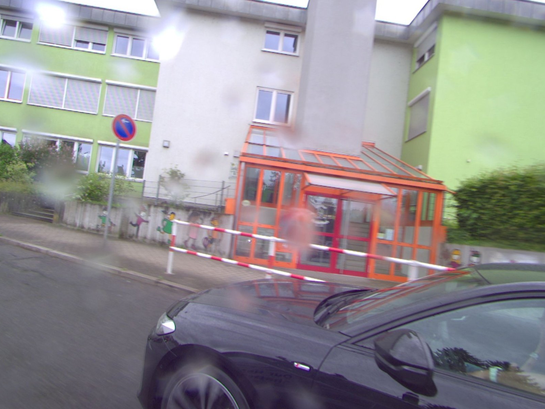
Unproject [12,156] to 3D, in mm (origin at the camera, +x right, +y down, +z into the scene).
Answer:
(-12848, -2286, 16401)

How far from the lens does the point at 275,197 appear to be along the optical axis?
38.5ft

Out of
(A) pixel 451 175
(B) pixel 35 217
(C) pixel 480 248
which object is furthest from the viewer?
(A) pixel 451 175

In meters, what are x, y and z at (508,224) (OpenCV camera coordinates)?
(5.68, 0.47, 8.22)

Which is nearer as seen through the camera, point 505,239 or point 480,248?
point 505,239

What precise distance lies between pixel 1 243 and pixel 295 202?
27.2ft

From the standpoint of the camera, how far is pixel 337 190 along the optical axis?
9.74 m

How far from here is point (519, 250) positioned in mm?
7009

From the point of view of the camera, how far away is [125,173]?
59.7 feet

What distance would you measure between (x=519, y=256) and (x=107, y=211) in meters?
11.1

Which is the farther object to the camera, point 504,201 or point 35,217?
point 35,217

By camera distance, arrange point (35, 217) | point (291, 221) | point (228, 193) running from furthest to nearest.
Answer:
1. point (228, 193)
2. point (35, 217)
3. point (291, 221)

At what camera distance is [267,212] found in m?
11.7

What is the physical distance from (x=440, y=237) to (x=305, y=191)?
4173 mm

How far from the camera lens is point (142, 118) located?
18.4m

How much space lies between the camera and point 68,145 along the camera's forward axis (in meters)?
18.2

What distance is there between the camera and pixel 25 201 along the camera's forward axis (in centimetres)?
1349

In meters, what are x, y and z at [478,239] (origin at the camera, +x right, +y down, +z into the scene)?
(5.65, 0.92, 9.30)

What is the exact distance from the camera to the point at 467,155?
45.7 ft

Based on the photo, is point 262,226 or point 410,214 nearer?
point 262,226

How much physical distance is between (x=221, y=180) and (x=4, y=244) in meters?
9.30

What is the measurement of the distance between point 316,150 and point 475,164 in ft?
23.1

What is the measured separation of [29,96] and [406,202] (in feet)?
64.5
